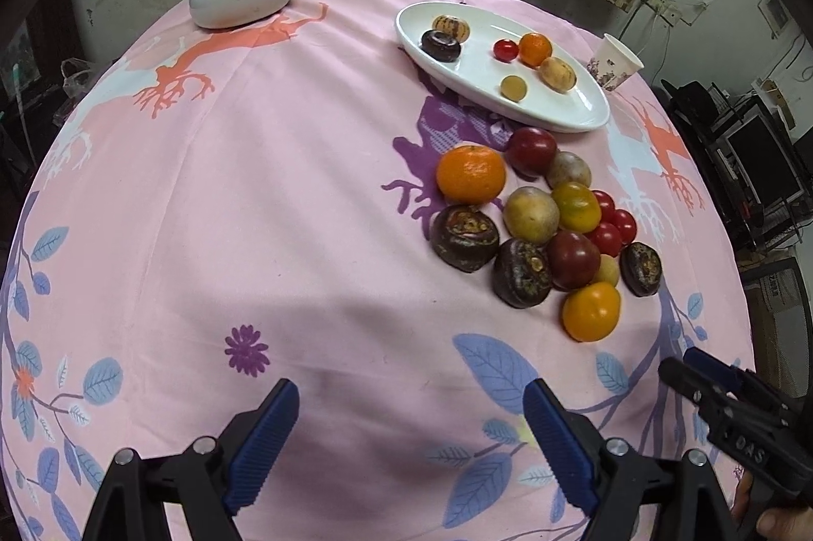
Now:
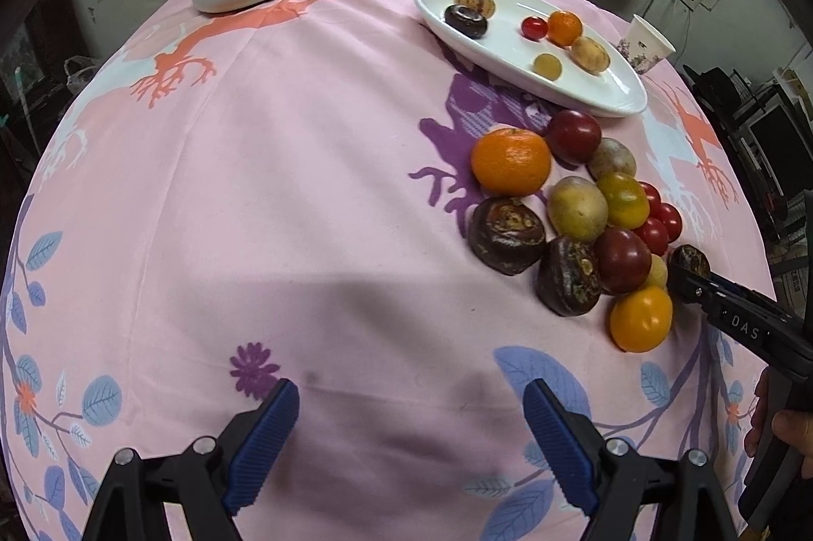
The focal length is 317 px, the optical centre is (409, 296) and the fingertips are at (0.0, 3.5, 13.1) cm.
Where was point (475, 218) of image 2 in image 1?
[437, 223]
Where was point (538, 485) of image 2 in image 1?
[496, 457]
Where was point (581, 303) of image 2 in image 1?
[530, 295]
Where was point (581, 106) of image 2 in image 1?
[542, 123]
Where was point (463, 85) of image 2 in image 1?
[433, 106]
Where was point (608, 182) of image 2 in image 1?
[561, 191]
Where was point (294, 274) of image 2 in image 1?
[282, 269]
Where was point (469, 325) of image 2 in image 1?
[431, 315]
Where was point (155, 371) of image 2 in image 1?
[155, 352]
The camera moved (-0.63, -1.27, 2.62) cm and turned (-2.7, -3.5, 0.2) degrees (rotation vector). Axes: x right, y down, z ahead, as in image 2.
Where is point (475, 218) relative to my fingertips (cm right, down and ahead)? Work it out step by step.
Same point in image 1: (437, 223)
Lens distortion: too large to triangulate
Estimated depth ≈ 15.6 cm
Right of the camera ≈ 3.4 cm
Down from the camera ≈ -3.9 cm
Offset = (right, down, depth) - fingertips = (3.4, -3.9, 15.6) - (0.0, 3.5, 13.1) = (3.4, -7.4, 2.5) cm
Would closing now pinch that exact spot? no
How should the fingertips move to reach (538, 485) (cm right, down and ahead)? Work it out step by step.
Same point in image 1: (496, 457)
Lens distortion: too large to triangulate
Estimated depth ≈ 12.8 cm
Right of the camera ≈ 6.4 cm
Down from the camera ≈ 9.5 cm
Offset = (right, down, depth) - fingertips = (6.4, 9.5, 12.8) - (0.0, 3.5, 13.1) = (6.4, 6.0, -0.3) cm
Would closing now pinch that exact spot? no
